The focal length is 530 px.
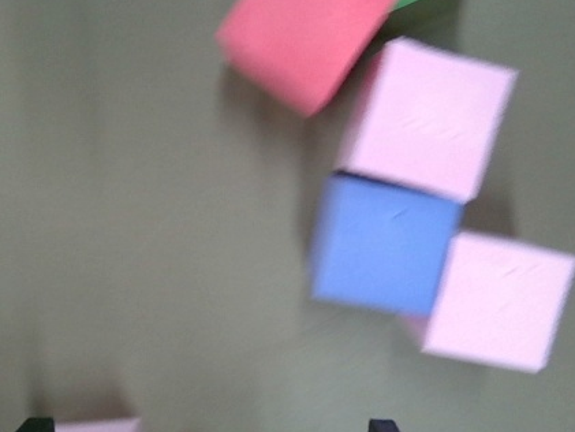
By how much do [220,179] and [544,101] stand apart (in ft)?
0.632

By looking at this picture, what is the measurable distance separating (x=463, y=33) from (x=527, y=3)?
0.038m

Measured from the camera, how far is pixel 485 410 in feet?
1.107

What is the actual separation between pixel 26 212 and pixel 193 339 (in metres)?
0.129

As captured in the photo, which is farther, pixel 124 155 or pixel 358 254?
pixel 124 155

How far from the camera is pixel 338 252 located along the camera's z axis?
26.2cm

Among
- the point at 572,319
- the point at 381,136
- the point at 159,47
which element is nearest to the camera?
the point at 381,136

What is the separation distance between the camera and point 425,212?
26.2 cm

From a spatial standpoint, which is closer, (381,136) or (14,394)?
(381,136)

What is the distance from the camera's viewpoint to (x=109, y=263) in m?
0.318

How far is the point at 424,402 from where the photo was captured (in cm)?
33.5

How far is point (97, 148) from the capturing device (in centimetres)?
31.1

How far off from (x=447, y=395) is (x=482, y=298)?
0.099 metres

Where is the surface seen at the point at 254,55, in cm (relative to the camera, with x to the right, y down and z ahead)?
(-1.6, -7.5, 25.4)

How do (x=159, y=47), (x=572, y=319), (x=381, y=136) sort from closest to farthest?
(x=381, y=136)
(x=159, y=47)
(x=572, y=319)

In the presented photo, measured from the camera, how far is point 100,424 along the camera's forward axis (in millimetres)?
326

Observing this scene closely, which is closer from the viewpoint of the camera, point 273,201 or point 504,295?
point 504,295

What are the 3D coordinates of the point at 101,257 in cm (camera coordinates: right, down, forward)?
(-11.5, 2.6, 31.7)

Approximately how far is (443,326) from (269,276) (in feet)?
0.347

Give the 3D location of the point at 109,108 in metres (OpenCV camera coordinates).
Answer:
(-0.105, -0.063, 0.309)

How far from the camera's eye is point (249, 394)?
330 millimetres

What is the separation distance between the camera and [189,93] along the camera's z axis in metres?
0.311

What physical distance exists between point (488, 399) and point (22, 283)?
0.302 m
